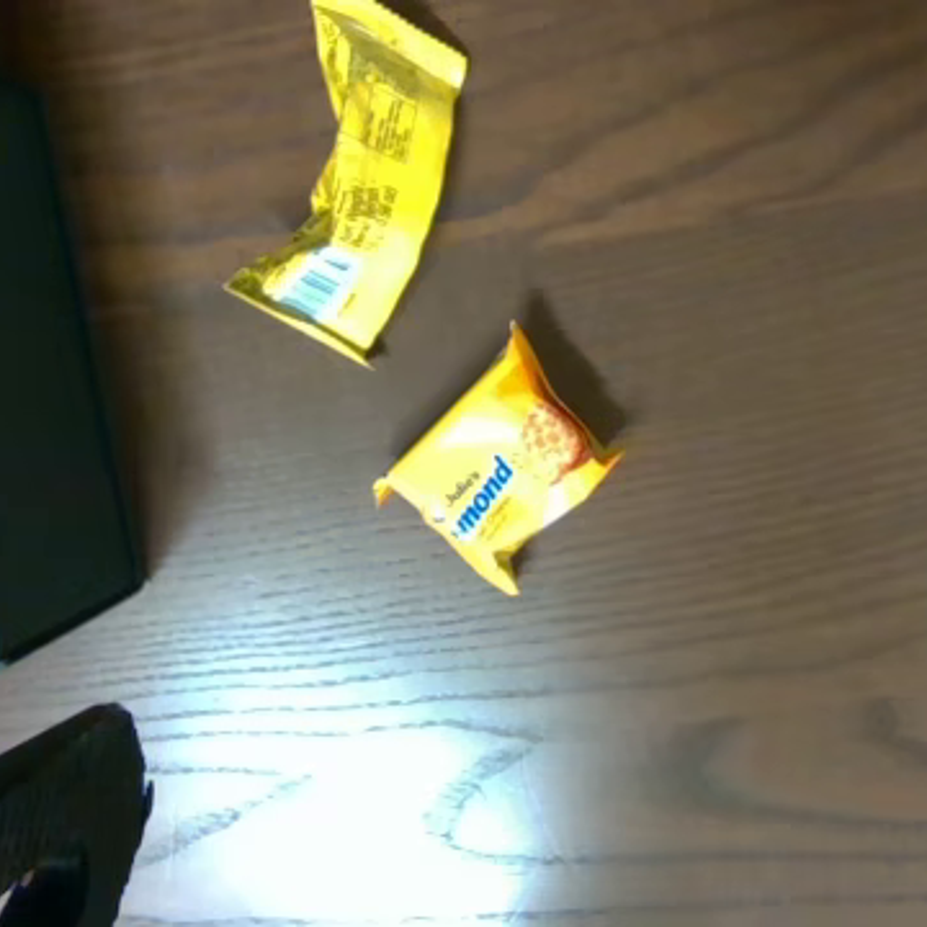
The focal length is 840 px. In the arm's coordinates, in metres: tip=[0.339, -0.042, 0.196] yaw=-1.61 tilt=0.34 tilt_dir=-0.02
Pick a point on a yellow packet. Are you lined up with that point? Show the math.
Yellow packet: pixel (505, 464)
Going straight down, the gripper lands at: (542, 514)
Offset right in the image ≈ -0.012 m
Offset up in the image ≈ 0.017 m
Image right, in the arm's axes = (cos(yaw), sin(yaw)) = (cos(-1.61), sin(-1.61)) = (-0.039, -0.999)
Image up, in the arm's axes = (-sin(yaw), cos(yaw)) = (0.999, -0.039)
Move = offset right · image right + offset up · image up = -0.012 · (-0.039, -0.999) + 0.017 · (0.999, -0.039) = (0.017, 0.011) m
New position = tip + move = (0.339, -0.042) + (0.017, 0.011) = (0.356, -0.031) m
Distance to move = √(0.017² + 0.011²) = 0.02025 m
Lined up (within 0.02 m)? 0.02025 ≥ 0.02, so no
